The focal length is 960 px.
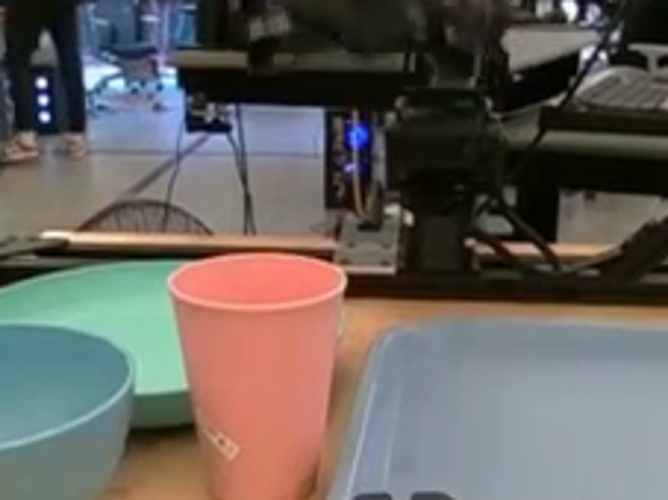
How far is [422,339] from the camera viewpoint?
64.6cm

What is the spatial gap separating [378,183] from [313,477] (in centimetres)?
36.5

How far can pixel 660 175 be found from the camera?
3.712 feet

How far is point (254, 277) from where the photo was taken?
477 mm

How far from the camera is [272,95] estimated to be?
4.167ft

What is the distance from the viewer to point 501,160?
0.761 metres

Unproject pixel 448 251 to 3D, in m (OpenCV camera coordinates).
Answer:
(0.092, 0.003, 0.777)

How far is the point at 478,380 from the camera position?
1.991 ft

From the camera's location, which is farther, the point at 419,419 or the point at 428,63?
the point at 428,63

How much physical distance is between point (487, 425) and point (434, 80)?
0.281 metres

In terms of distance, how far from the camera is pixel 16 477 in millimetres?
351

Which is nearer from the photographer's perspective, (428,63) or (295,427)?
(295,427)

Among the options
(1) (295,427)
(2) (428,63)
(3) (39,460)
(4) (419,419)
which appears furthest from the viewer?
(2) (428,63)

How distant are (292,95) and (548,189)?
13.55 inches

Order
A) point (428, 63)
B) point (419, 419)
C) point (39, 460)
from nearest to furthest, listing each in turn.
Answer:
1. point (39, 460)
2. point (419, 419)
3. point (428, 63)

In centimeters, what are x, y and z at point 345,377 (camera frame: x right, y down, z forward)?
(0.7, 8.4, 61.1)

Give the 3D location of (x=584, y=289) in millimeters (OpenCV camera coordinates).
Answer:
(201, 34, 777)

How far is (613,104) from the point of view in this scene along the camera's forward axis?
1200 mm

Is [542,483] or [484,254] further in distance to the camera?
[484,254]

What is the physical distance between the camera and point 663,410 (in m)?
0.573

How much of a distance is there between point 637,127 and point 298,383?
0.848 meters

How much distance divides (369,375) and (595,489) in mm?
150

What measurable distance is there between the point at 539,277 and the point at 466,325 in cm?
14.1
